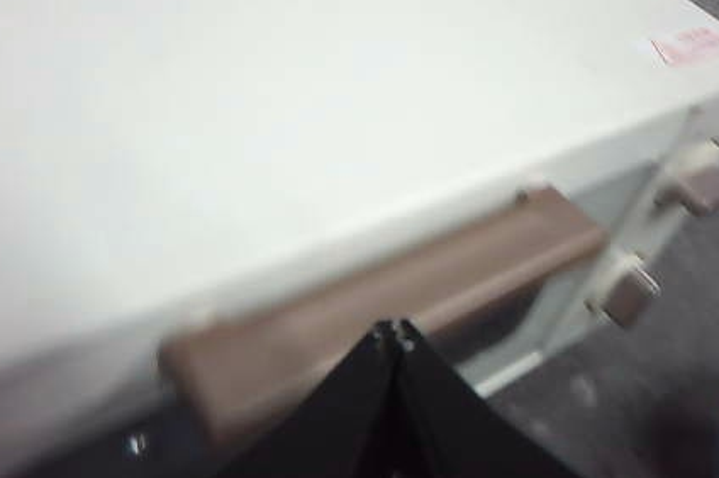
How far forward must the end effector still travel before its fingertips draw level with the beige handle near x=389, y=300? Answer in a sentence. The axial distance from the jaws to the beige handle near x=389, y=300 is 78 millimetres.
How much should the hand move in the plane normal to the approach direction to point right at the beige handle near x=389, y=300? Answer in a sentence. To line the gripper up with the beige handle near x=389, y=300 in its own frame, it should move 2 millimetres to the left and 29 millimetres down.
